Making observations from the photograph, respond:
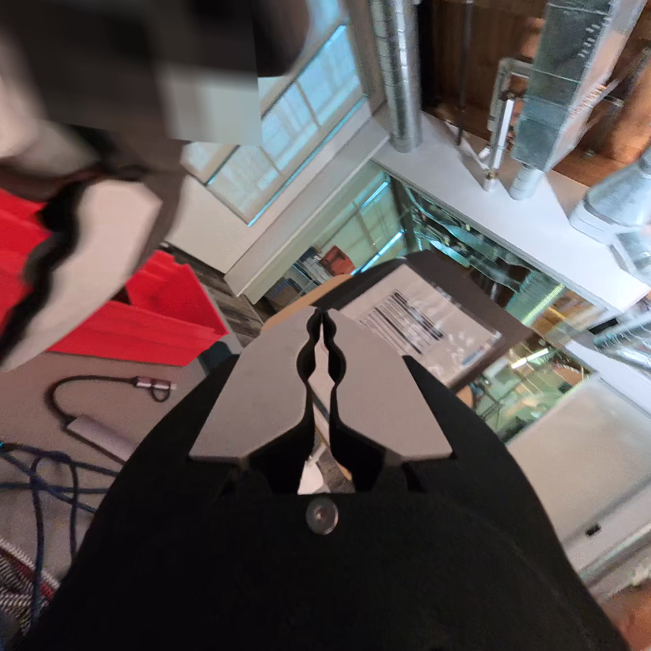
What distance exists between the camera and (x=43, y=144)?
0.105 m

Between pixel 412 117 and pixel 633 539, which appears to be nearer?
pixel 412 117

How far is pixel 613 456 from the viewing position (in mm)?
2910

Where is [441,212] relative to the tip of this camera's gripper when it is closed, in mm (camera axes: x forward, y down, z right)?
(3527, -1509, 1567)

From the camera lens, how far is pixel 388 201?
15.980ft

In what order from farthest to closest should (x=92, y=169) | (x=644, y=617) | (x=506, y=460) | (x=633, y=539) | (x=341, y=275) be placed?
(x=633, y=539)
(x=644, y=617)
(x=341, y=275)
(x=92, y=169)
(x=506, y=460)

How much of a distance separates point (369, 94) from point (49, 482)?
4.103 metres

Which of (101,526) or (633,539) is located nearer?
(101,526)

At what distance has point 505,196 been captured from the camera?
2.642m

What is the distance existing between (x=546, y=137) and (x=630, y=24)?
55.2cm

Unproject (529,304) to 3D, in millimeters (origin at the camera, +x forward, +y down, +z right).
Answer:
(3972, -303, 2961)

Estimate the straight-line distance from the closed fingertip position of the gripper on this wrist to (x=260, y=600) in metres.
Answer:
0.115

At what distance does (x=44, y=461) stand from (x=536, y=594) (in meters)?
0.366

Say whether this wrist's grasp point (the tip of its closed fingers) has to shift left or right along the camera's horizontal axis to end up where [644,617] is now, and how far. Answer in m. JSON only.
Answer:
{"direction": "right", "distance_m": 1.977}

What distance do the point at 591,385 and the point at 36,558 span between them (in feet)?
14.260

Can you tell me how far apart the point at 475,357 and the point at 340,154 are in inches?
146.02

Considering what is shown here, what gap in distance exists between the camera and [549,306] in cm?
371.3

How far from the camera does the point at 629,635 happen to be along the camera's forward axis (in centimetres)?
169.9

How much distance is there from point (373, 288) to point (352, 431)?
473 mm

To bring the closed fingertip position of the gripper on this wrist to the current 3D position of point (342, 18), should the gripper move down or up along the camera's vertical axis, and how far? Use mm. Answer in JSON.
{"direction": "up", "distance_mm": 2862}

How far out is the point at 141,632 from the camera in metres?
0.038

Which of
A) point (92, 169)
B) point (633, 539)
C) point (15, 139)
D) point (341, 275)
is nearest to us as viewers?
point (15, 139)

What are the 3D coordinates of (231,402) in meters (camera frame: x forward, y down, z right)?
(0.078, 0.022, -0.027)

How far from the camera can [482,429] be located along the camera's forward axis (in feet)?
0.231

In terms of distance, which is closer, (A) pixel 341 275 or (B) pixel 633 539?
(A) pixel 341 275

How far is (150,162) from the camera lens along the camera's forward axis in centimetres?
13.0

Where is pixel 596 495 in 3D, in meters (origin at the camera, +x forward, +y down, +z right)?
(2.892, 1.800, 2.874)
